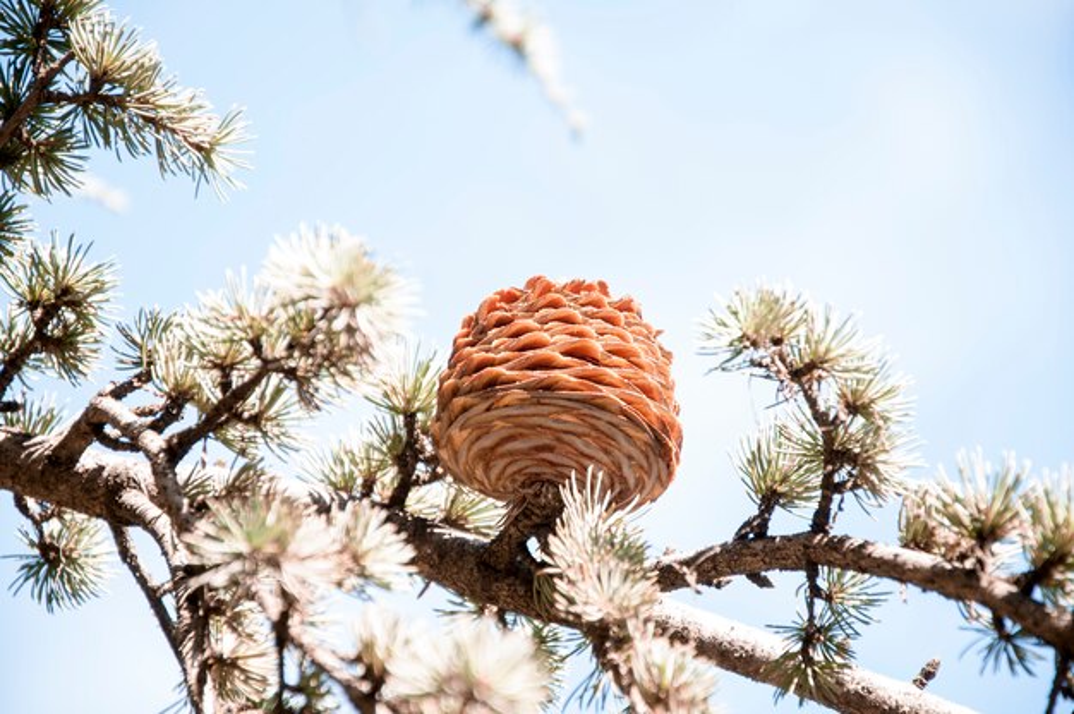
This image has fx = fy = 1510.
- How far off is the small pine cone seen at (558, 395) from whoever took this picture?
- Approximately 0.393 m.
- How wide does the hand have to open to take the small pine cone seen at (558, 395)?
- 0.064 m wide.
